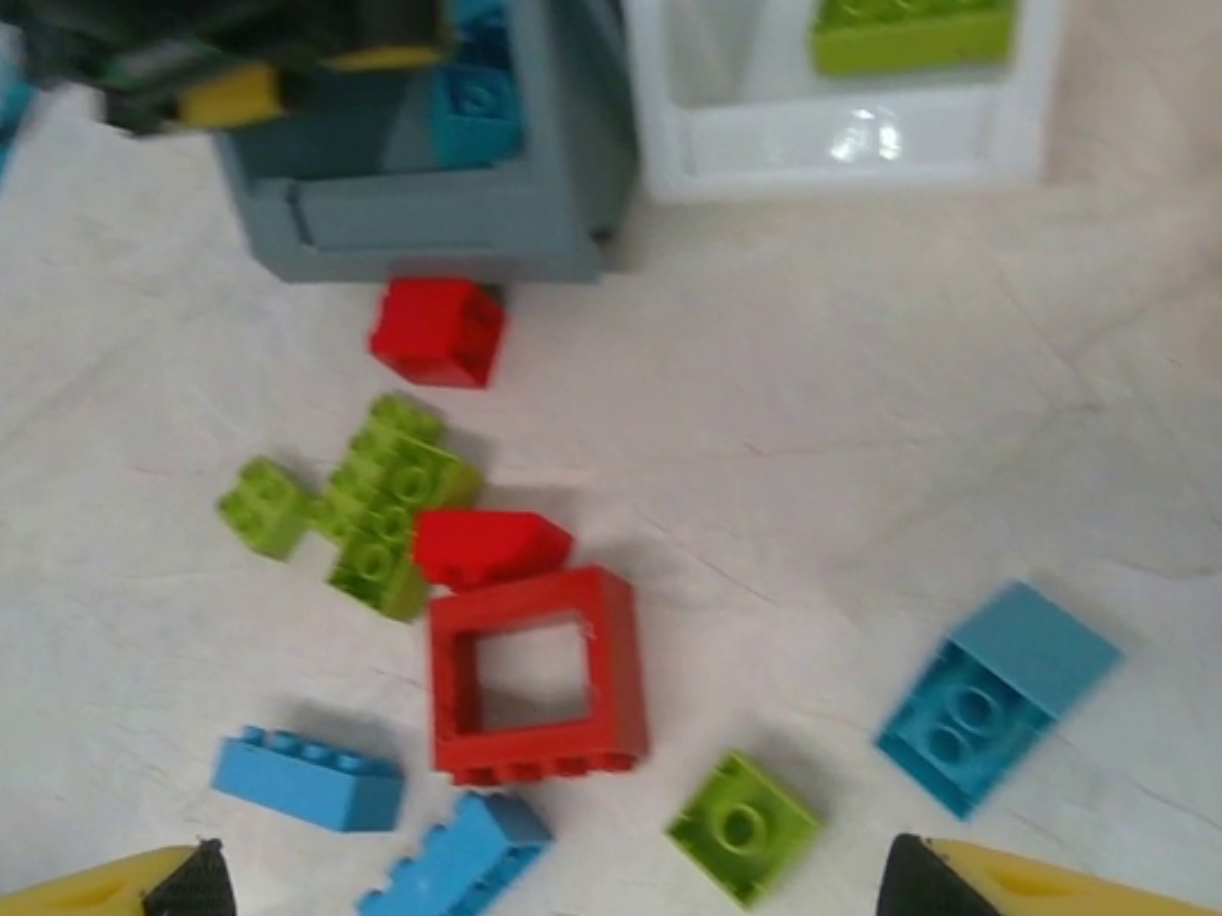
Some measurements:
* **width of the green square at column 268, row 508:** 4 centimetres
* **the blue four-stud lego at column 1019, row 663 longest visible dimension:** 6 centimetres
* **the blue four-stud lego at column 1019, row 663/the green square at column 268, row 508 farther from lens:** The green square
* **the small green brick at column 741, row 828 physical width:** 3 centimetres
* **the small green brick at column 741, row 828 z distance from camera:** 25 centimetres
